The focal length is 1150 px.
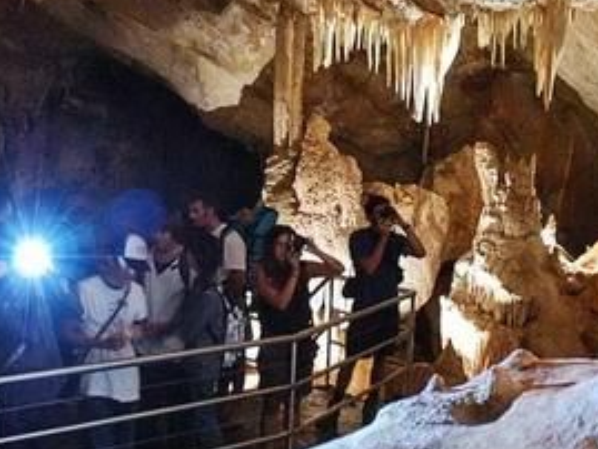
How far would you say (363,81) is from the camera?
13030 mm

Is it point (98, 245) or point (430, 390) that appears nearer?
point (430, 390)

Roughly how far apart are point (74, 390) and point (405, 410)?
6.10ft

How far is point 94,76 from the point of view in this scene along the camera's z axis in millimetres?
14407

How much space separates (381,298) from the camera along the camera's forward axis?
6796mm

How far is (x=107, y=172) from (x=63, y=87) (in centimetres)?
120

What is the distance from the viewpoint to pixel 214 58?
11.5 meters

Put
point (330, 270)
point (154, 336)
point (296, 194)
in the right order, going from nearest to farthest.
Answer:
point (154, 336), point (330, 270), point (296, 194)

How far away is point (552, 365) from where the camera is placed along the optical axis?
15.3ft

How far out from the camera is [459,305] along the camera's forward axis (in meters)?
9.21

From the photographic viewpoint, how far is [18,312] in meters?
5.36

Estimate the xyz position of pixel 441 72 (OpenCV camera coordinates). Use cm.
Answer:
(116, -124, 929)

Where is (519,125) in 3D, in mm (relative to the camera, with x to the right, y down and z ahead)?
(2556, -1146, 13195)

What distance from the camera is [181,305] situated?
5.82 m

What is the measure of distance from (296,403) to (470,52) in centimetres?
711

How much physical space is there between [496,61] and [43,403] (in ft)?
29.2

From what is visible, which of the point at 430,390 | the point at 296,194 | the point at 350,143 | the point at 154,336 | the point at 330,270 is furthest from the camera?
the point at 350,143

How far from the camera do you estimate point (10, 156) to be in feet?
45.1

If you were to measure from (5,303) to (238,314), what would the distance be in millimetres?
1641

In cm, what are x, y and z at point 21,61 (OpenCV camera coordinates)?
(-330, -195, 1368)

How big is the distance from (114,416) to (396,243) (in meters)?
2.14

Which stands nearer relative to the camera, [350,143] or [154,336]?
[154,336]
